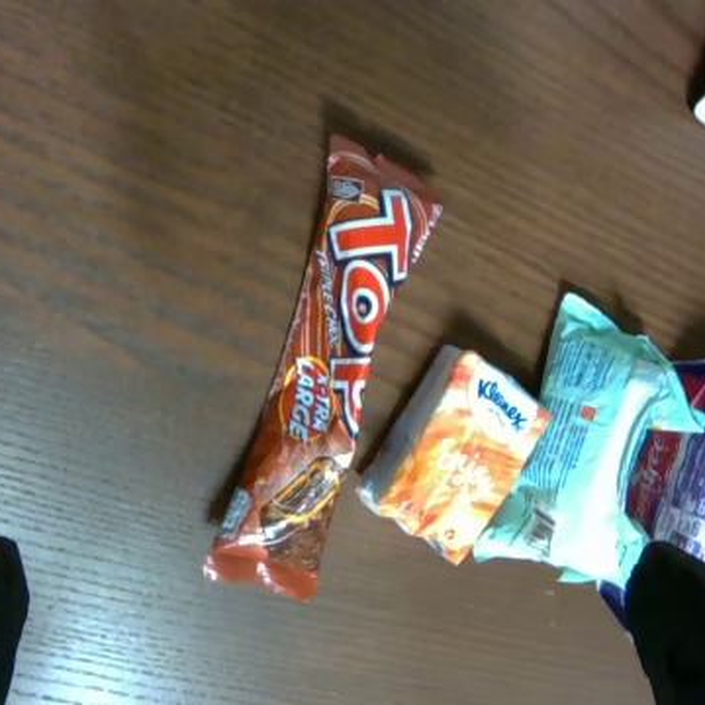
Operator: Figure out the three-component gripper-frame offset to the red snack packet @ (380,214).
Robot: 2.1 cm right, 1.7 cm up and 15.5 cm forward to get there.
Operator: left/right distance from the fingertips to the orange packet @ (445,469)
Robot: It comes to 4.8 cm right.
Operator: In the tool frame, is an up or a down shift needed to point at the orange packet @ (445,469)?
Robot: To aim directly at the orange packet @ (445,469), the end effector must shift, in its own frame, down.
